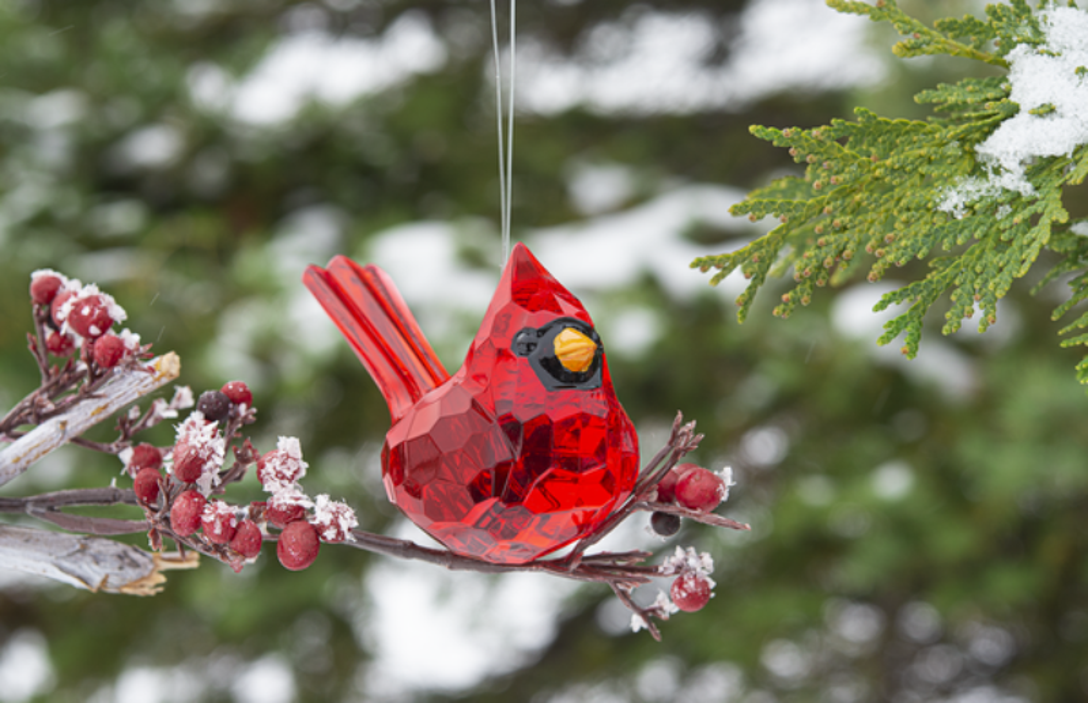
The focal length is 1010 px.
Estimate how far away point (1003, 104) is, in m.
0.20
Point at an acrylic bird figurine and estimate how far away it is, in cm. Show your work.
Pixel: (491, 414)
Edge pixels: (344, 259), (597, 525)
Apparent span = sqrt((597 - 344)^2 + (525 - 259)^2) = 367 px
True span: about 7.8 cm
Depth = focal length * true span / apparent span = 1010 * 7.8 / 367 = 21.5 cm
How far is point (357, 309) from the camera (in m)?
0.24
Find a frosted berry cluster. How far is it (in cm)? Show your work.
Pixel: (207, 479)
Edge pixels: (136, 446), (351, 539)
Apparent span = sqrt((351 - 136)^2 + (539 - 446)^2) = 234 px
True span: about 4.5 cm
Depth = focal length * true span / apparent span = 1010 * 4.5 / 234 = 19.4 cm
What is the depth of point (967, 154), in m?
0.21
